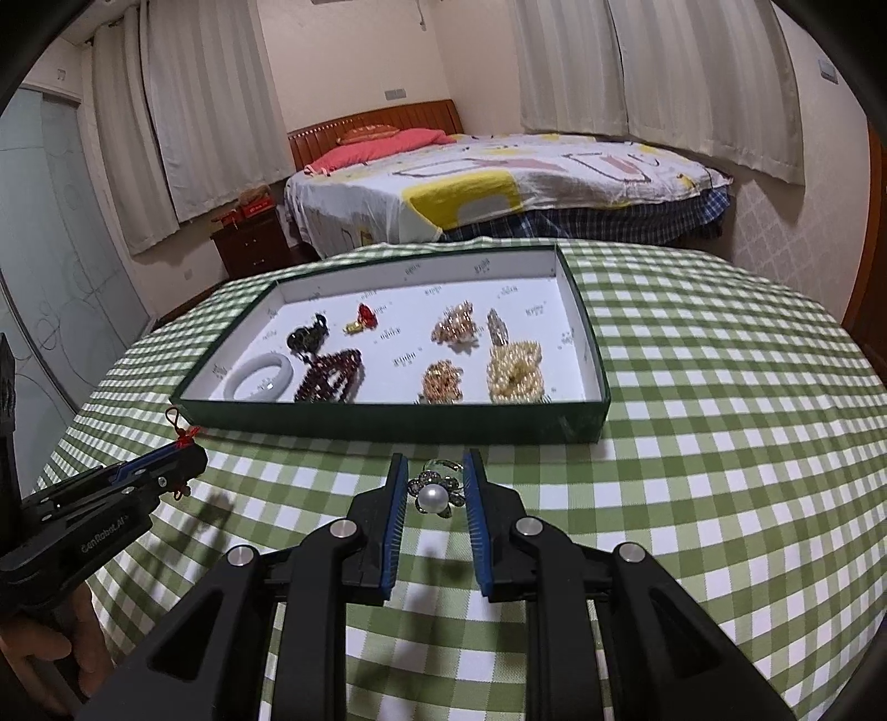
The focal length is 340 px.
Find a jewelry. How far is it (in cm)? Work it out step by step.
Position in the image: (442, 379)
Opposite edges: (422, 381), (459, 381)
Size in the image = 459 - 422 = 37 px
Real size ~ 2.5 cm
Depth = focal length * real size / size in the image = 340 * 2.5 / 37 = 23.0 cm
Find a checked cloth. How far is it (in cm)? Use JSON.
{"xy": [715, 429], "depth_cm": 15.3}
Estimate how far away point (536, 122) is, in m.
1.52
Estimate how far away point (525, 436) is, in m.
0.17
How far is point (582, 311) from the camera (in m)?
0.21
